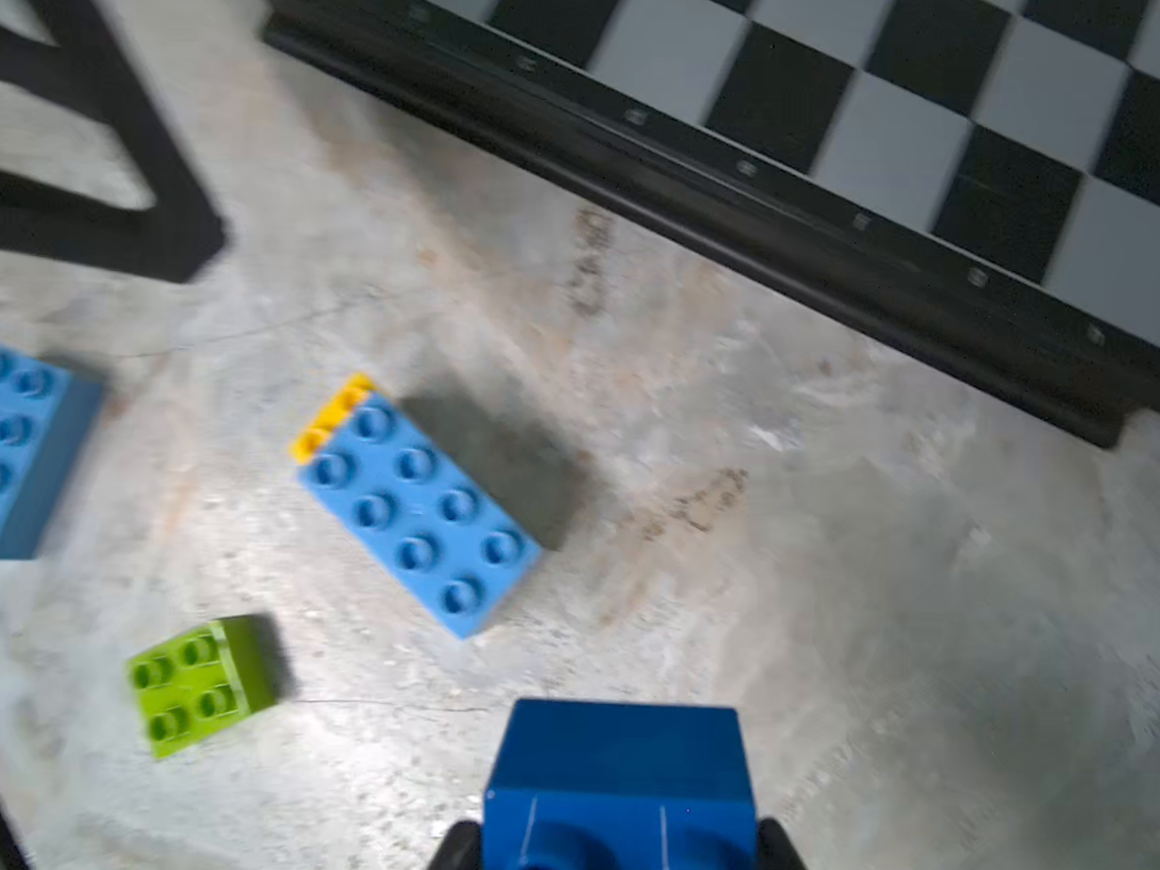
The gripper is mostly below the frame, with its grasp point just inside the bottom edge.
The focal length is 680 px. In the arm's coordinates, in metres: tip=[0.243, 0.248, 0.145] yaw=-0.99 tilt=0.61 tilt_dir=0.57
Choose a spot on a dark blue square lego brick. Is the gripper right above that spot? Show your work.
Dark blue square lego brick: at (617, 850)
Where the gripper would land: (609, 855)
Offset right in the picture ≈ 0.000 m
Offset up in the picture ≈ 0.008 m
Picture right, in the arm's axes = (cos(yaw), sin(yaw)) = (cos(-0.99), sin(-0.99)) = (0.549, -0.836)
Picture up, in the arm's axes = (-sin(yaw), cos(yaw)) = (0.836, 0.549)
Move = offset right * picture right + offset up * picture up = 0.000 * (0.549, -0.836) + 0.008 * (0.836, 0.549) = (0.007, 0.004) m
Target = tip + move = (0.243, 0.248) + (0.007, 0.004) = (0.250, 0.252) m
Length of the move = sqrt(0.007^2 + 0.004^2) = 0.008 m
Lined up (within 0.02 m)? 0.008 < 0.02, so yes
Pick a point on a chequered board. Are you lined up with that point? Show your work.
Chequered board: at (987, 46)
Where the gripper would land: (609, 855)
Offset right in the picture ≈ 0.122 m
Offset up in the picture ≈ 0.194 m
Picture right, in the arm's axes = (cos(yaw), sin(yaw)) = (cos(-0.99), sin(-0.99)) = (0.549, -0.836)
Picture up, in the arm's axes = (-sin(yaw), cos(yaw)) = (0.836, 0.549)
Move = offset right * picture right + offset up * picture up = 0.122 * (0.549, -0.836) + 0.194 * (0.836, 0.549) = (0.229, 0.005) m
Target = tip + move = (0.243, 0.248) + (0.229, 0.005) = (0.472, 0.253) m
Length of the move = sqrt(0.229^2 + 0.005^2) = 0.229 m
Lined up (within 0.02 m)? 0.229 >= 0.02, so no
